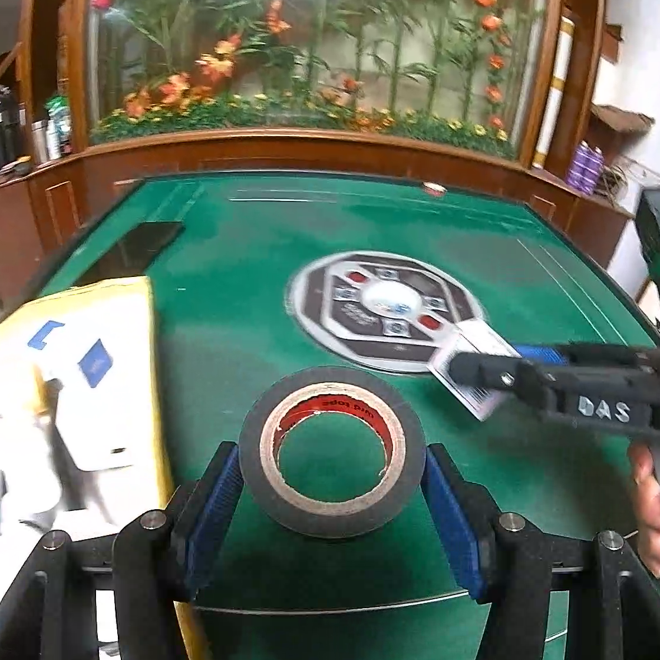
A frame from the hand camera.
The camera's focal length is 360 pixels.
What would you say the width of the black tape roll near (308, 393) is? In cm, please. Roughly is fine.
~6 cm.

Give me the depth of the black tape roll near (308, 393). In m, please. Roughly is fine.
~0.12 m.

